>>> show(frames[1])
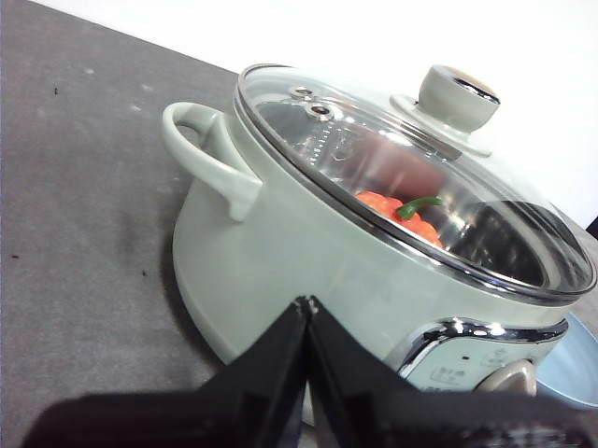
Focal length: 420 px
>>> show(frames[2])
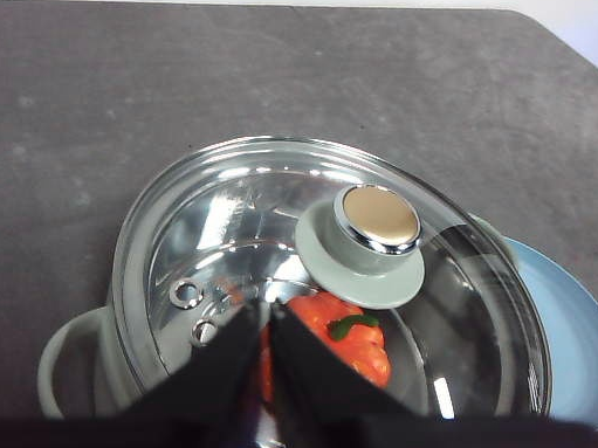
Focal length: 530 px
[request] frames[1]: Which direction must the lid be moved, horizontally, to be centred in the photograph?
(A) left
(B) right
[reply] A
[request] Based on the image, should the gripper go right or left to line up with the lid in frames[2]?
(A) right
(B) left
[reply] B
